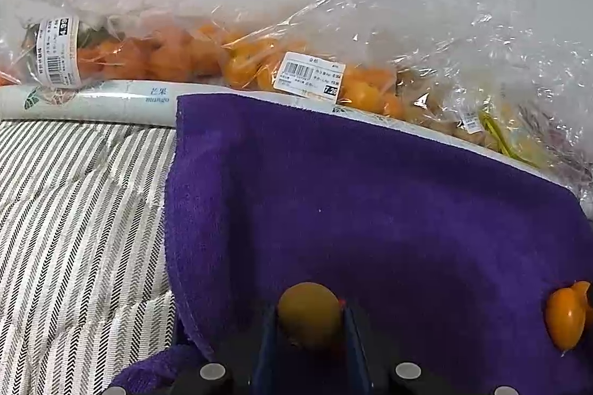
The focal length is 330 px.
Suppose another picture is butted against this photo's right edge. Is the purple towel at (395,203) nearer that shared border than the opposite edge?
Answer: Yes
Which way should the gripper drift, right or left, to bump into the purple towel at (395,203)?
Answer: Right
